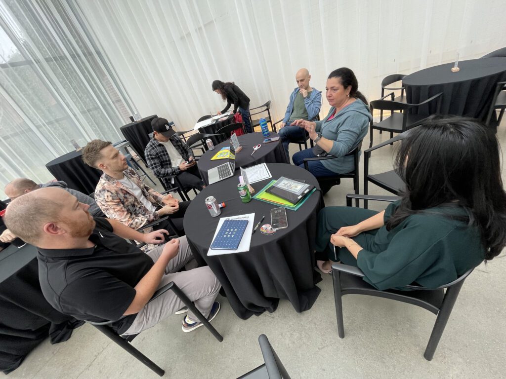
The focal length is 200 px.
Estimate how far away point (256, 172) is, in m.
1.605
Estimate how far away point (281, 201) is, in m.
1.241
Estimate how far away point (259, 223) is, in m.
1.083
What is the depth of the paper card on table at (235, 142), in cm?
210.9
